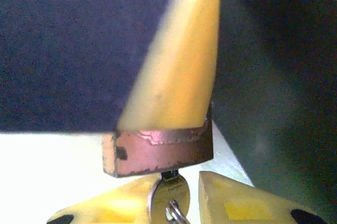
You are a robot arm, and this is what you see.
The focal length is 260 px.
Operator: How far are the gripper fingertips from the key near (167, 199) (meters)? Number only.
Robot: 0.028
